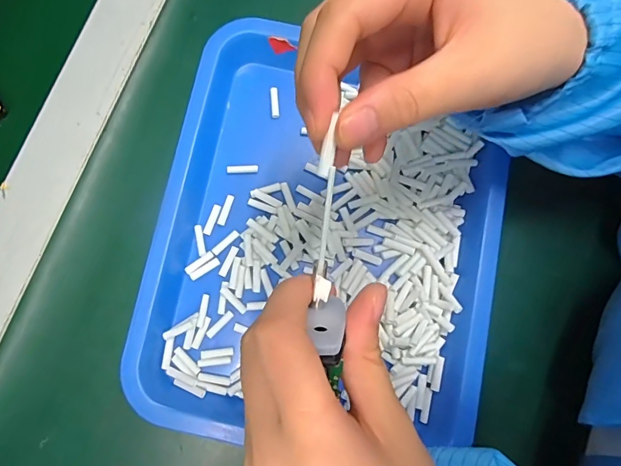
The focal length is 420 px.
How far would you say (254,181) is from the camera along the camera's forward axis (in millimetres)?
303

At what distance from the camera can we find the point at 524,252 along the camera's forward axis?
0.344m

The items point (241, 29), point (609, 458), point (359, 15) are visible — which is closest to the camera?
point (359, 15)

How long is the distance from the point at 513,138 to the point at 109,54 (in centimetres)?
28.7

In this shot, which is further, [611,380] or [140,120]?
[140,120]

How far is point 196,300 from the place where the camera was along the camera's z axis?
0.939 feet

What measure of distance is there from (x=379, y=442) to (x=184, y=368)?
172 millimetres

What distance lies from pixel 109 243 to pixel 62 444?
139mm

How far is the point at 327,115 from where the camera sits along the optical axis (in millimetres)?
145

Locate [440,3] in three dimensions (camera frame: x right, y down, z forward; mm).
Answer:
(44, -78, 149)

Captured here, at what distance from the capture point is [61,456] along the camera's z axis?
0.268 meters

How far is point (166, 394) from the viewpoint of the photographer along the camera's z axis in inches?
10.30

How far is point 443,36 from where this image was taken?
15.5cm

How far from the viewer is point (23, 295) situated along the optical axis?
0.899ft

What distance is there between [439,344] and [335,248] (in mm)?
95

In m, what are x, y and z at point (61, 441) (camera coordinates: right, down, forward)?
(-0.169, 0.141, 0.270)

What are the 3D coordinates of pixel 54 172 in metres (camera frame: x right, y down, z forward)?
(-0.188, -0.044, 0.290)

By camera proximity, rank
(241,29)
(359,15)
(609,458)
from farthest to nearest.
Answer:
(241,29) > (609,458) > (359,15)

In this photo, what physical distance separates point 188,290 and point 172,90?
0.156 meters

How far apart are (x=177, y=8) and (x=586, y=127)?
0.946 feet

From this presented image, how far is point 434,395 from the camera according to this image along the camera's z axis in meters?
0.293

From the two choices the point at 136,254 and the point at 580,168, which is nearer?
the point at 580,168
